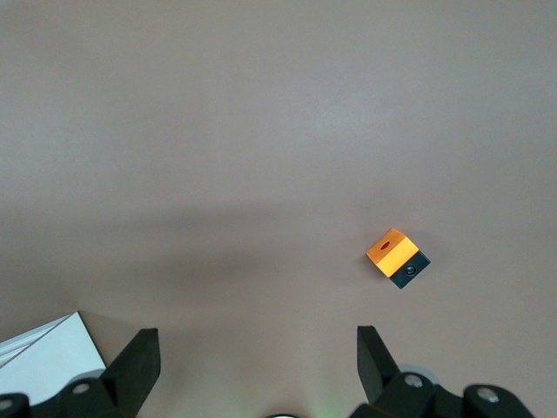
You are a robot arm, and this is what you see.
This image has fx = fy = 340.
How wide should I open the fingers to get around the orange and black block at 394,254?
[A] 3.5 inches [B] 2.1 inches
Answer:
[A]
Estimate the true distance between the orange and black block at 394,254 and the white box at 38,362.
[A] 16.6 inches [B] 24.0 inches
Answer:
[B]
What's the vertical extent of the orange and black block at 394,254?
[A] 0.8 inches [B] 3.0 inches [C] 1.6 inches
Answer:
[B]
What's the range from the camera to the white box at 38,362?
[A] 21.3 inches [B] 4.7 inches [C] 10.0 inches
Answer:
[A]
